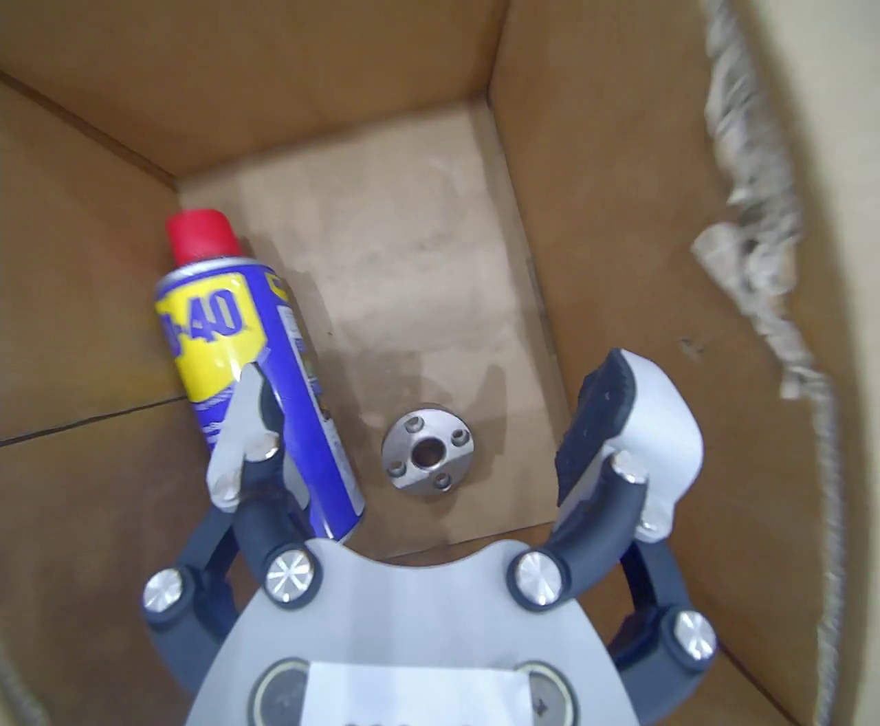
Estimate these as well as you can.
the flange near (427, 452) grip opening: 6.0 cm.
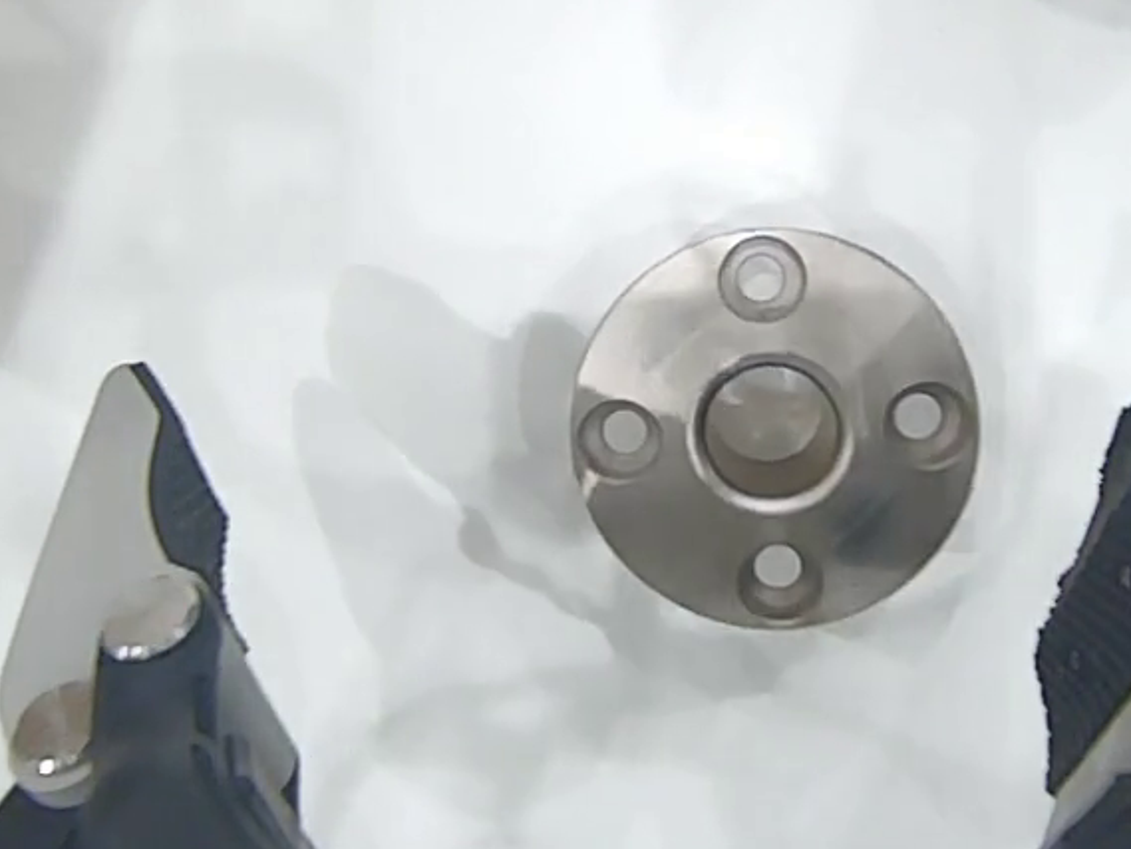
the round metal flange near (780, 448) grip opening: 5.6 cm.
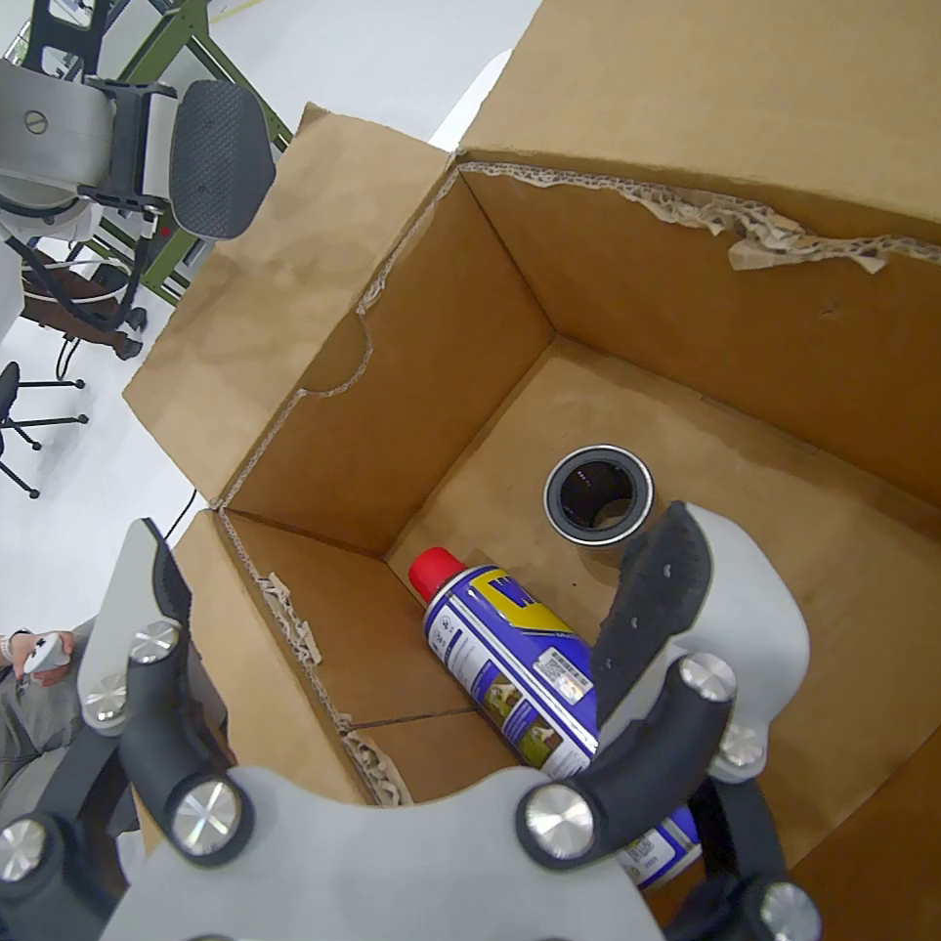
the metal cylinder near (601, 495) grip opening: 5.2 cm.
